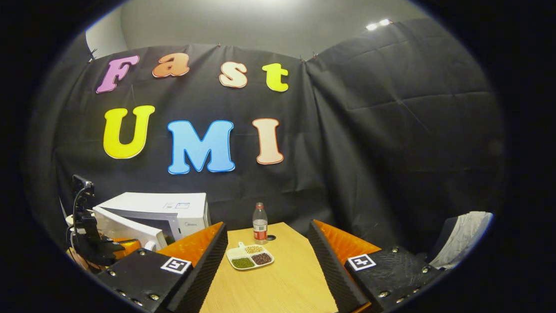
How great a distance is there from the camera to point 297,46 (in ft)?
3.670

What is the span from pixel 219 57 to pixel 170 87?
1.325 ft

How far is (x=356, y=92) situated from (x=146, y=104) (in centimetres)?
112.8

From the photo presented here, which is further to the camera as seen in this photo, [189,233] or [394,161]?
[394,161]

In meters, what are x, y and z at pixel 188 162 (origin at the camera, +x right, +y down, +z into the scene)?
(-0.425, 0.030, 0.677)

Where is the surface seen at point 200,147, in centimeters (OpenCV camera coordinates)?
(-37.5, -4.8, 71.1)

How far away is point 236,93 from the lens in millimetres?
840

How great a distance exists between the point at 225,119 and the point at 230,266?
0.763m

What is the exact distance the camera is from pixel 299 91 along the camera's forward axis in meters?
1.048

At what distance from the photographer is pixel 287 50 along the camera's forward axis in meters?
1.093

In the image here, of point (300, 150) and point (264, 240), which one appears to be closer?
point (264, 240)

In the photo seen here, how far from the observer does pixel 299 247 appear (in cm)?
54.5

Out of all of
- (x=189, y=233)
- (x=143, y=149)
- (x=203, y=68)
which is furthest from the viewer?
(x=203, y=68)

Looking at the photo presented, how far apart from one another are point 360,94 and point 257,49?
0.820m

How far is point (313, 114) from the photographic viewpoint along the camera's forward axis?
3.350ft

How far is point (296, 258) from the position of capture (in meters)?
0.464

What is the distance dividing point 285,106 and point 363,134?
1.707ft

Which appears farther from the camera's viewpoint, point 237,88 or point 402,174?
point 237,88

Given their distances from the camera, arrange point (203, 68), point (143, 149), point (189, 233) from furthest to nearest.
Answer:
point (203, 68) > point (143, 149) > point (189, 233)

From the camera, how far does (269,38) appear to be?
1060mm

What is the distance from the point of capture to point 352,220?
772 millimetres

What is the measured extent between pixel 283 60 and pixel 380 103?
81.5 centimetres

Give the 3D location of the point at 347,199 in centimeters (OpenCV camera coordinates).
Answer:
(39.4, 27.1, 81.3)
